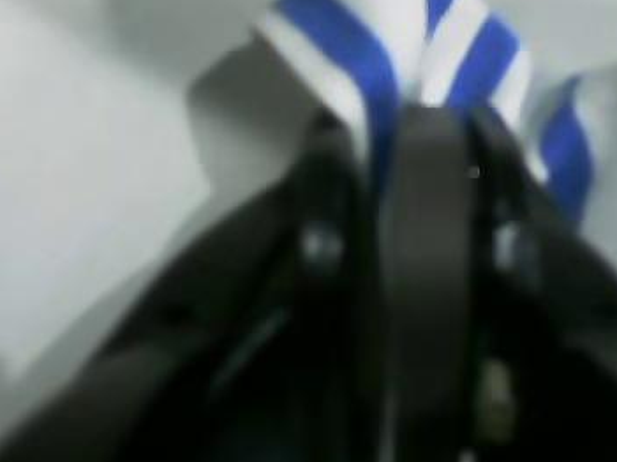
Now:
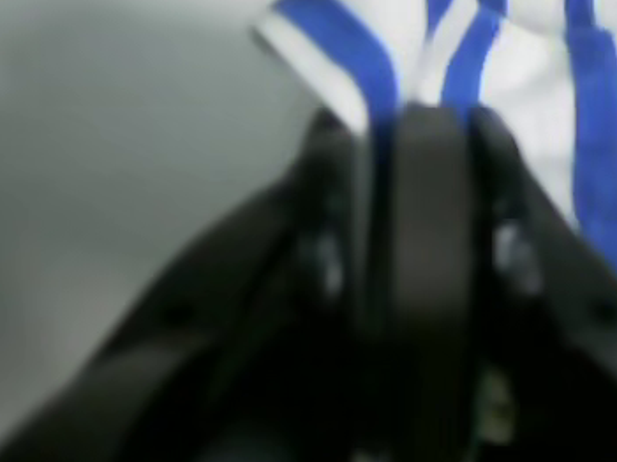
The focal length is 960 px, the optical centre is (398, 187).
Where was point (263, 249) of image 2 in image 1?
on the gripper
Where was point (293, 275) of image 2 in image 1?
on the gripper
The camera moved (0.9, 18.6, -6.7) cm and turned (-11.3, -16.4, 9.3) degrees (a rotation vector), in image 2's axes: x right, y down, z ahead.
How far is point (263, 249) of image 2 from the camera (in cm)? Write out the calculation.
Same point in image 1: it moves with the camera, so can't triangulate
Depth ≈ 9.2 cm
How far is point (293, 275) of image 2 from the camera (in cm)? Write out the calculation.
Same point in image 1: it moves with the camera, so can't triangulate
Depth ≈ 9.0 cm
